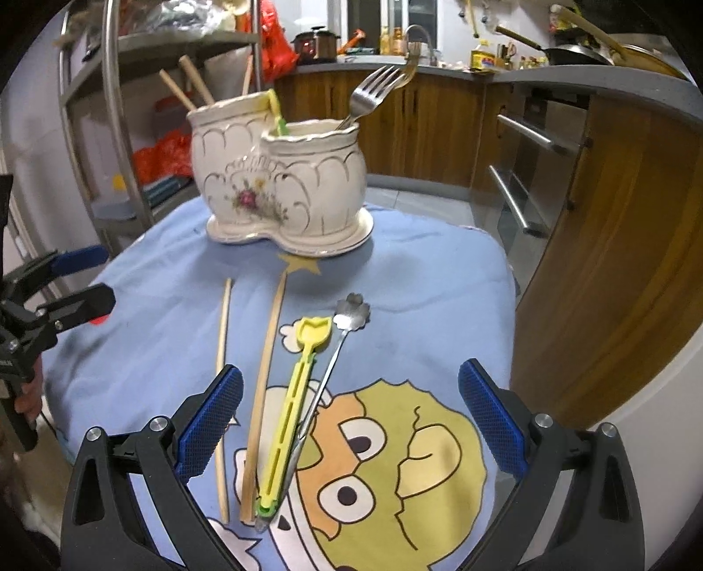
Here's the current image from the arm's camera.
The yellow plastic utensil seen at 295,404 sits 0.15 m from the camera.
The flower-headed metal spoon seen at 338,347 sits 0.18 m from the camera.
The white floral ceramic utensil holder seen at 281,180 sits 0.19 m from the camera.
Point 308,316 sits 0.20 m from the camera.
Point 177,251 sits 0.26 m from the camera.
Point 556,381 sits 0.35 m from the camera.
